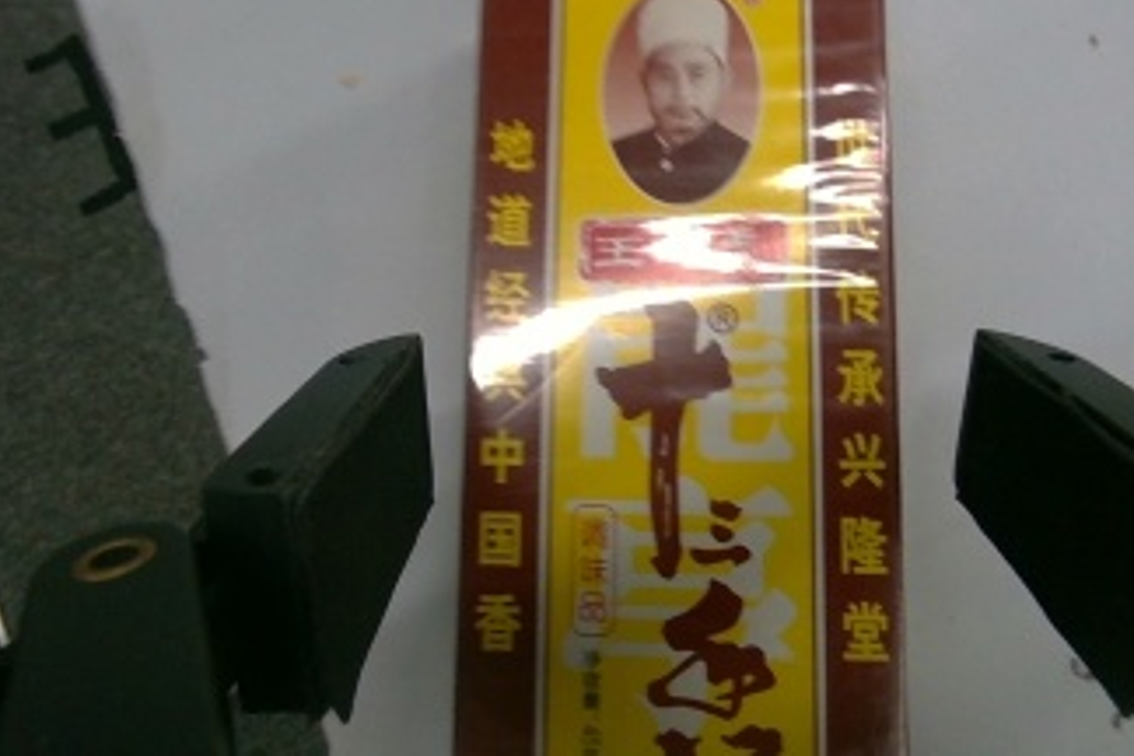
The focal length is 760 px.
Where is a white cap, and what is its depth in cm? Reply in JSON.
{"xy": [680, 19], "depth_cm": 11.0}
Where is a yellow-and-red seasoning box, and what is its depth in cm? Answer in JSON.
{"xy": [680, 617], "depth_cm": 9.9}
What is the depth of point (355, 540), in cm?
7.4
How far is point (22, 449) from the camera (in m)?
0.71
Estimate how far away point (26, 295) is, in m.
0.73
